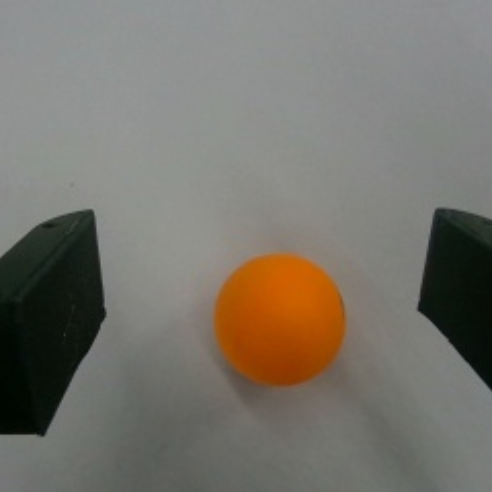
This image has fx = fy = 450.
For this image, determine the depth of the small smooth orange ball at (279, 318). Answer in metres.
0.123
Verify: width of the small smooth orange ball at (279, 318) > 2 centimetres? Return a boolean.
True
